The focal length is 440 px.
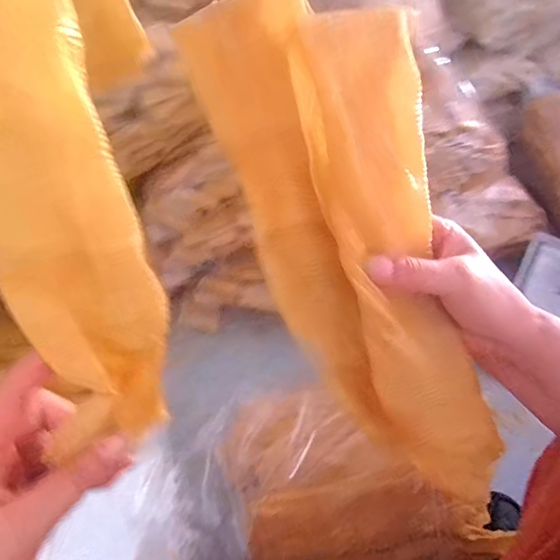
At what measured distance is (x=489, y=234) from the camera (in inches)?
37.27

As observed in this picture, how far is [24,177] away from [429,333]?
23.9 cm

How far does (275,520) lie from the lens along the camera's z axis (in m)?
0.611

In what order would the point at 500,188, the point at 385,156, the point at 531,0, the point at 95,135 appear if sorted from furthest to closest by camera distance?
the point at 531,0 → the point at 500,188 → the point at 385,156 → the point at 95,135

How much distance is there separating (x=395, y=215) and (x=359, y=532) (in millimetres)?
524

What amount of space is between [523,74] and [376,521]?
1267 mm

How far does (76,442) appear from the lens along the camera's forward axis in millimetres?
237

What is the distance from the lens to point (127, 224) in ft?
0.702

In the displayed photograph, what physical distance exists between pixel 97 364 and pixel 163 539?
20.18 inches

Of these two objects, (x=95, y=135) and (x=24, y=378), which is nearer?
(x=95, y=135)

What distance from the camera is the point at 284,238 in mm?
277

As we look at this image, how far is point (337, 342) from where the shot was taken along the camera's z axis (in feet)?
0.940

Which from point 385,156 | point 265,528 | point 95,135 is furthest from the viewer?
point 265,528

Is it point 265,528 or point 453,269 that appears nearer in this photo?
point 453,269

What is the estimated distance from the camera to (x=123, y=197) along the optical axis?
0.686 feet

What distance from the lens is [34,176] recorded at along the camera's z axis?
194 millimetres

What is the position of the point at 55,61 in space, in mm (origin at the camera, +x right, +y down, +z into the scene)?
(-88, -86, 180)

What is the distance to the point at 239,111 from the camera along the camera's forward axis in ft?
0.864

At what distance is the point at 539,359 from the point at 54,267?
29.1 cm

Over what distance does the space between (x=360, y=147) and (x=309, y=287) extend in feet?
0.300

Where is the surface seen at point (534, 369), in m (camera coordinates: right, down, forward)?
(0.172, 0.060, 0.287)

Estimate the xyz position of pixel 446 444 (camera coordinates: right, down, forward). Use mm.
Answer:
(110, 109, 286)

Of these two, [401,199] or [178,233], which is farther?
[178,233]
